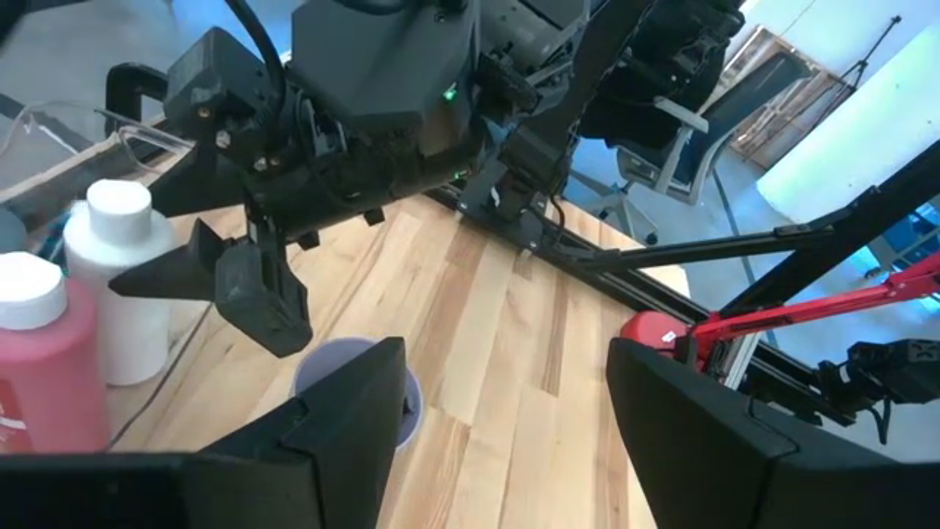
Question: Which way, rightward or leftward in the camera's view, must the purple cup be slid to knock into the white bottle at (x=119, y=234)?
Answer: leftward

Question: If the purple cup had been mistakenly moved to exactly where the white bottle at (x=119, y=234) is, which way would it need to go back in the image, right or left?
Answer: right

